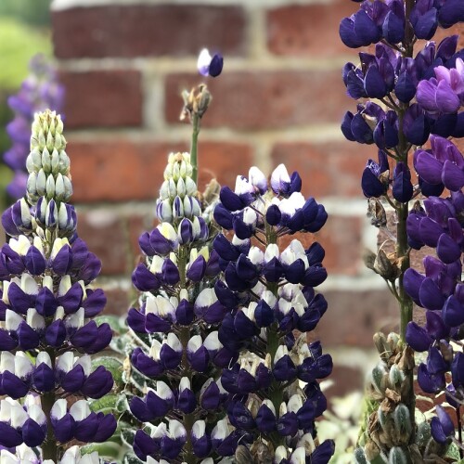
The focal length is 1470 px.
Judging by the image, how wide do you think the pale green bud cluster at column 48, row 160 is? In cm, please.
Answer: Approx. 2.6 centimeters.
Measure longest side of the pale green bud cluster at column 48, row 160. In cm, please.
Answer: Approx. 5.5 centimeters.
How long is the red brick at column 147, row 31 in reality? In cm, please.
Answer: Approx. 23.6 centimeters.
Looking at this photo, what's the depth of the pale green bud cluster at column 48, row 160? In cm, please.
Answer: Approx. 89.6 centimeters.
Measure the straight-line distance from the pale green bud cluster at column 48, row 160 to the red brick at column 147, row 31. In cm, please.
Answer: Approx. 93.6 centimeters.
